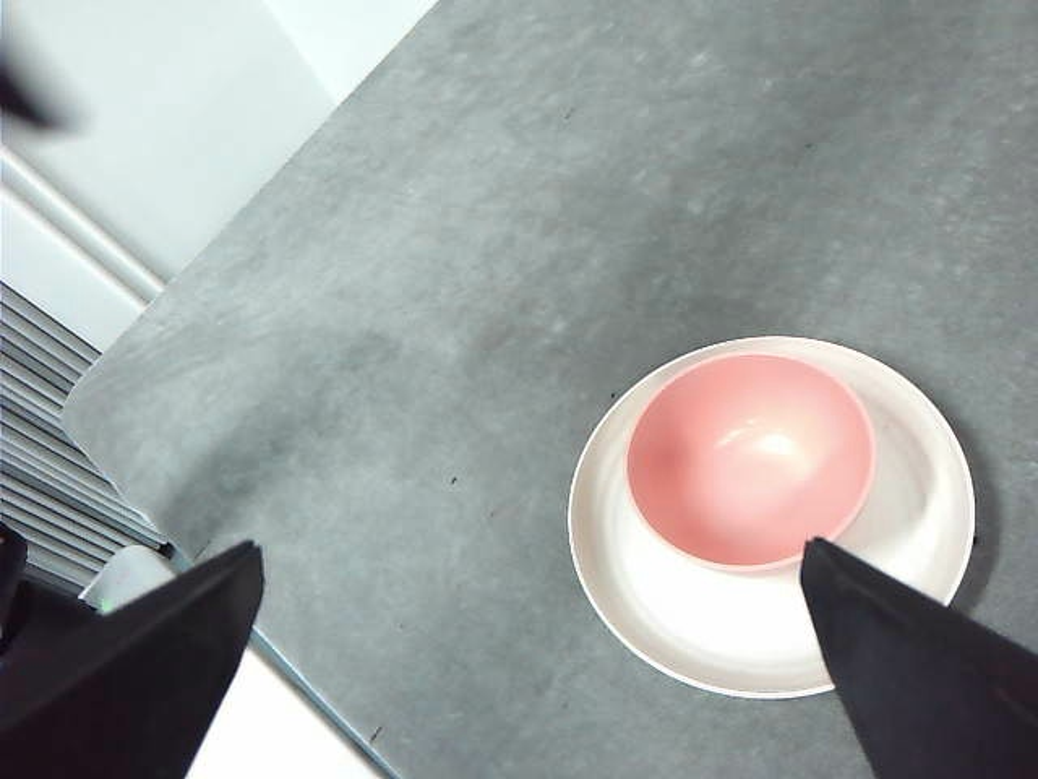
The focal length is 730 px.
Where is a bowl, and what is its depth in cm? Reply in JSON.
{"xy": [751, 453], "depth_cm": 42.5}
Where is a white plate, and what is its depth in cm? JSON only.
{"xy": [733, 633], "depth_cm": 36.8}
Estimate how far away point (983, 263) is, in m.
0.432
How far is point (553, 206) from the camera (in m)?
0.620
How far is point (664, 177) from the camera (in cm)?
58.4
